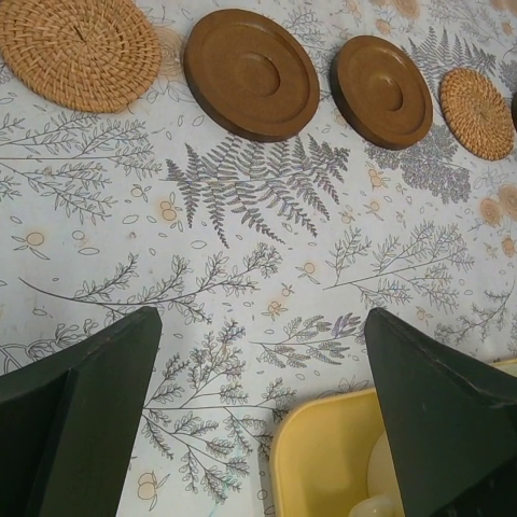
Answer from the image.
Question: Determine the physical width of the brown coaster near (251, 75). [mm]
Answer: around 107 millimeters

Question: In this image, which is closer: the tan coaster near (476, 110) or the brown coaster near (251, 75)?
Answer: the brown coaster

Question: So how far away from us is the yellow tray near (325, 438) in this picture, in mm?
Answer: around 273 millimeters

